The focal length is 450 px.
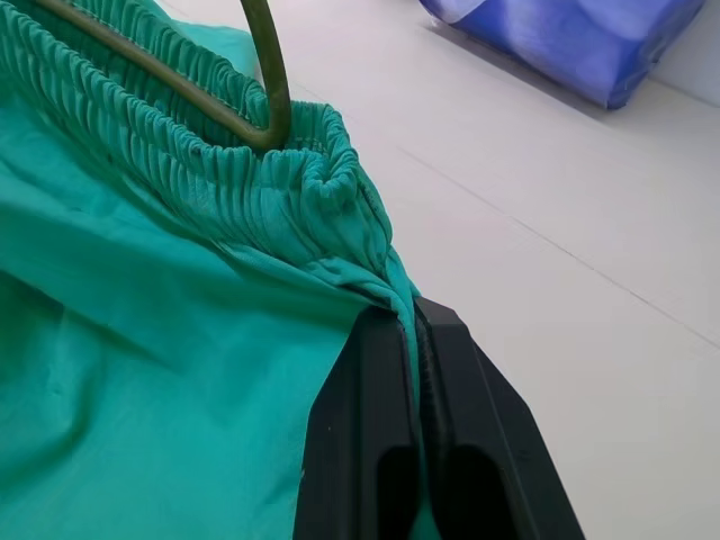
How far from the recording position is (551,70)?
43.5cm

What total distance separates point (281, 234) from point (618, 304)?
23.6 cm

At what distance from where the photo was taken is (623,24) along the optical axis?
38.2cm

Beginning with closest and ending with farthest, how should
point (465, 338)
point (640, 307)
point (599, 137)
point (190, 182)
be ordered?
point (465, 338) < point (190, 182) < point (640, 307) < point (599, 137)

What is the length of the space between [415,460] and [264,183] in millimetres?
61

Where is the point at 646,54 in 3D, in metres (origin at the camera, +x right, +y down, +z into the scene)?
(0.289, -0.215, 0.434)

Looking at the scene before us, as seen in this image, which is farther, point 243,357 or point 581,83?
point 581,83

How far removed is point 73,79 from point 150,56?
0.021 m

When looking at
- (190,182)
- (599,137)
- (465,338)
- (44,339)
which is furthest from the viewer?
(599,137)

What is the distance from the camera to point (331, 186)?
8.3cm

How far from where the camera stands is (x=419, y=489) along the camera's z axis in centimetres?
6.4

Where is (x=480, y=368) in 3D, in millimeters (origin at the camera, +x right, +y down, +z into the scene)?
(20, 15, 70)

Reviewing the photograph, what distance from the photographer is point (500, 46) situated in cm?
46.0

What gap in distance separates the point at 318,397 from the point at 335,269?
27mm

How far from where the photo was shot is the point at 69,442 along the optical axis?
129 mm

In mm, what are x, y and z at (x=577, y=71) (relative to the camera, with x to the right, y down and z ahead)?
(212, -191, 418)

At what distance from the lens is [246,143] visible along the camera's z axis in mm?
101

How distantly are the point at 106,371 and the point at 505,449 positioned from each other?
119 millimetres

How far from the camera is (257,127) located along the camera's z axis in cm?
10.1

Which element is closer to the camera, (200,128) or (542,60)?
(200,128)

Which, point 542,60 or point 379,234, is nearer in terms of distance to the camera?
point 379,234

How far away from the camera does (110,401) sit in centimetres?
12.9

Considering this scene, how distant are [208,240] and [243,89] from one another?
37 mm
